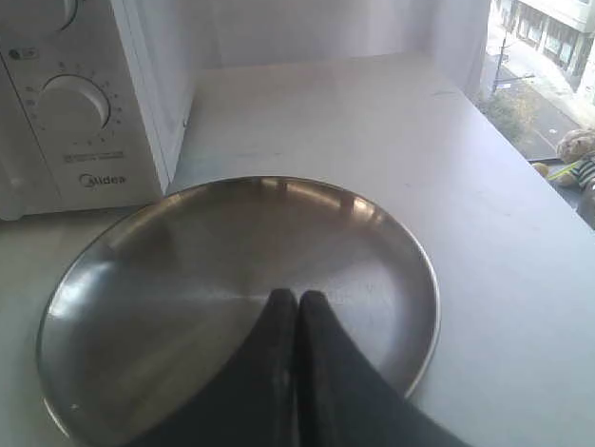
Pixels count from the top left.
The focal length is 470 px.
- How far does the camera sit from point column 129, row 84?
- 0.345 m
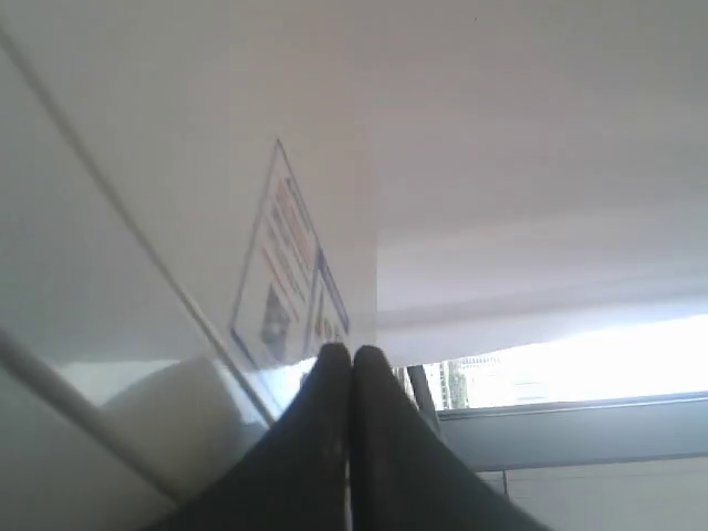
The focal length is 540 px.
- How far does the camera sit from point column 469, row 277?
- 0.455 m
